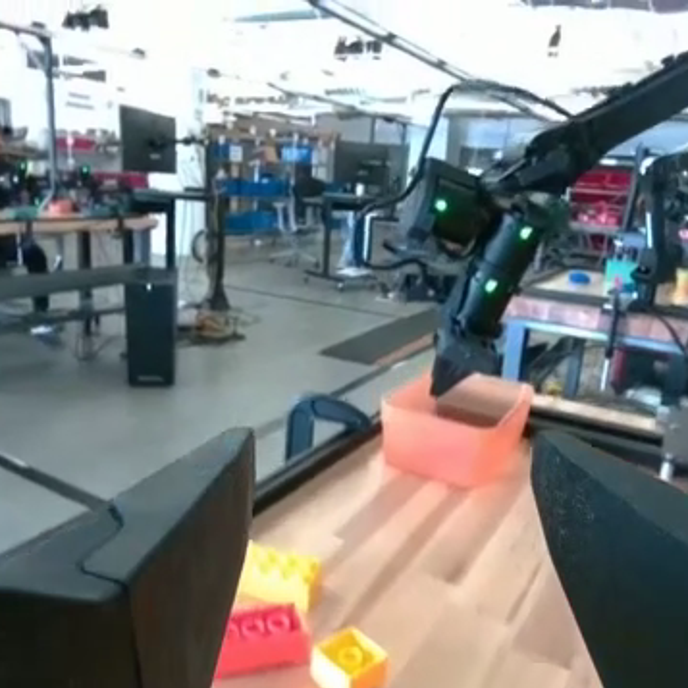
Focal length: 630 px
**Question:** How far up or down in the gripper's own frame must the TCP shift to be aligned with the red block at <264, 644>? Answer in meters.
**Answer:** Move the gripper 0.239 m down.

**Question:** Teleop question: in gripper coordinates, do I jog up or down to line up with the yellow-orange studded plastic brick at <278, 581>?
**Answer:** Move down.

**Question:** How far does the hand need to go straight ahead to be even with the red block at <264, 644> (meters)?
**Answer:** 0.197 m along the approach axis.

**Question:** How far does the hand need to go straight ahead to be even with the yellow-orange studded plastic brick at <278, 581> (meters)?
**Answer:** 0.268 m along the approach axis.

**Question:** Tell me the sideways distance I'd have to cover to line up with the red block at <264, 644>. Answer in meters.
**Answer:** Something like 0.062 m to the left.

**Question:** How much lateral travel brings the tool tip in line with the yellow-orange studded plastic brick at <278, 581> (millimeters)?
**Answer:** It's 62 mm to the left.

